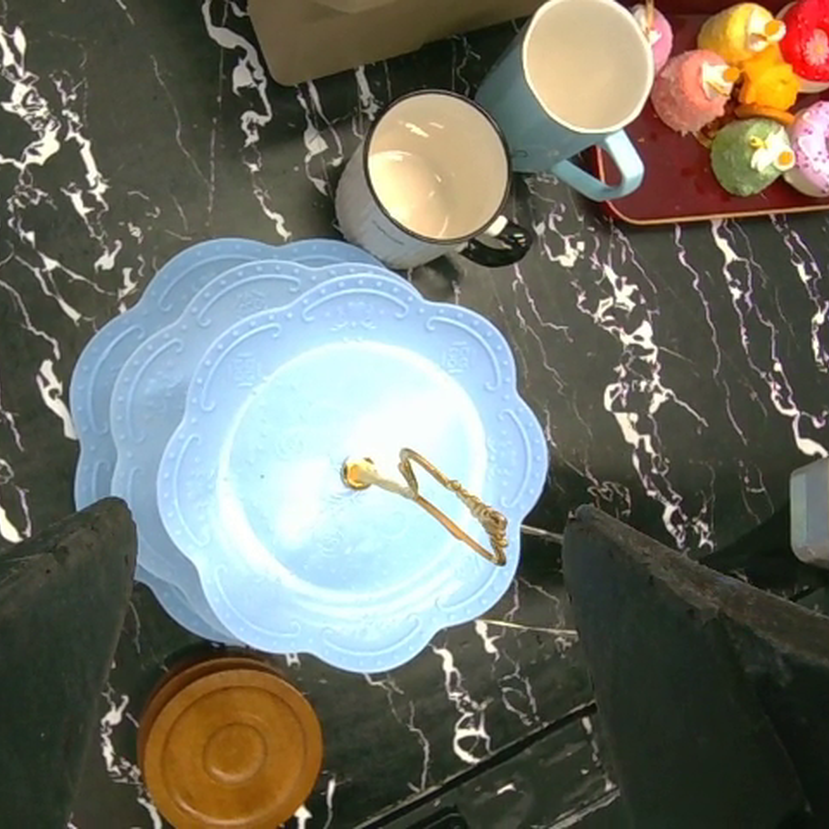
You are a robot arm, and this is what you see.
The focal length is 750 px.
Q1. For the brown saucer at pixel column 232, row 750 to end up horizontally centred in the image, which way sideways does it need to move?
A1. right

Q2. Does the white mug at pixel column 423, row 180 have a width above 20 centimetres?
A2. No

Q3. The white mug at pixel column 423, row 180 stays put; if you carried the light-blue mug at pixel column 567, row 87 there, would you move it right or left across the image?
A3. left

